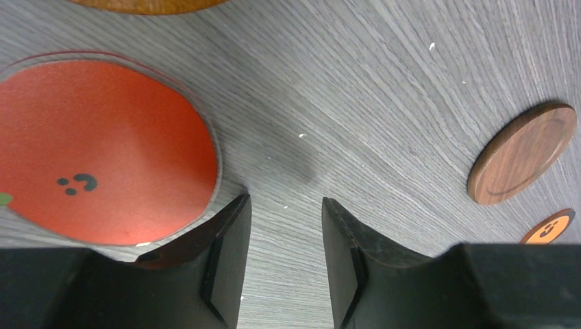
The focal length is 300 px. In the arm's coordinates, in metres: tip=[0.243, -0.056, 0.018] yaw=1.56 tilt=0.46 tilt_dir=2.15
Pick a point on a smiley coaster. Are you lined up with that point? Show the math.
Smiley coaster: at (545, 232)
Where the gripper would land: (278, 192)
Gap right in the image ~ 0.347 m
Gap up in the image ~ -0.174 m
Image right, in the arm's axes = (cos(yaw), sin(yaw)) = (cos(1.56), sin(1.56)) = (0.011, 1.000)
Image up, in the arm's axes = (-sin(yaw), cos(yaw)) = (-1.000, 0.011)
Move = gap right * image right + gap up * image up = 0.347 * (0.011, 1.000) + (-0.174) * (-1.000, 0.011) = (0.178, 0.345) m
New position = tip + move = (0.243, -0.056) + (0.178, 0.345) = (0.421, 0.289) m
Distance to move = sqrt(0.178**2 + 0.345**2) = 0.388 m
Lined up (within 0.02 m)? 0.388 >= 0.02, so no
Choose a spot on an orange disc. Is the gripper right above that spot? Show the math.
Orange disc: at (109, 162)
Where the gripper would land: (278, 192)
Gap right in the image ~ -0.067 m
Gap up in the image ~ 0.038 m
Image right, in the arm's axes = (cos(yaw), sin(yaw)) = (cos(1.56), sin(1.56)) = (0.011, 1.000)
Image up, in the arm's axes = (-sin(yaw), cos(yaw)) = (-1.000, 0.011)
Move = gap right * image right + gap up * image up = -0.067 * (0.011, 1.000) + 0.038 * (-1.000, 0.011) = (-0.039, -0.067) m
New position = tip + move = (0.243, -0.056) + (-0.039, -0.067) = (0.204, -0.123) m
Distance to move = sqrt((-0.039)**2 + (-0.067)**2) = 0.078 m
Lined up (within 0.02 m)? 0.078 >= 0.02, so no
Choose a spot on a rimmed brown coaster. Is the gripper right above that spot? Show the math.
Rimmed brown coaster: at (523, 150)
Where the gripper would land: (278, 192)
Gap right in the image ~ 0.186 m
Gap up in the image ~ -0.012 m (as if seen from straight overhead; perspective puts the point's pixel above the landing spot)
Image right, in the arm's axes = (cos(yaw), sin(yaw)) = (cos(1.56), sin(1.56)) = (0.011, 1.000)
Image up, in the arm's axes = (-sin(yaw), cos(yaw)) = (-1.000, 0.011)
Move = gap right * image right + gap up * image up = 0.186 * (0.011, 1.000) + (-0.012) * (-1.000, 0.011) = (0.014, 0.186) m
New position = tip + move = (0.243, -0.056) + (0.014, 0.186) = (0.257, 0.130) m
Distance to move = sqrt(0.014**2 + 0.186**2) = 0.187 m
Lined up (within 0.02 m)? 0.187 >= 0.02, so no
